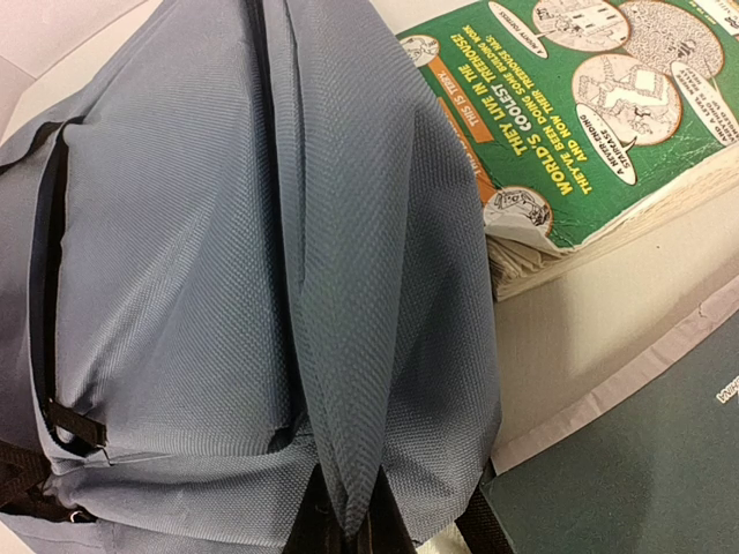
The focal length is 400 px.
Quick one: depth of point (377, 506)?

about 2.8 inches

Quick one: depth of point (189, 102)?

about 5.6 inches

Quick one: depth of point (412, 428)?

about 4.1 inches

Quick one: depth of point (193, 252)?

about 5.2 inches

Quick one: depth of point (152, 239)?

about 5.6 inches

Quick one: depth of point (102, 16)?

about 15.4 inches

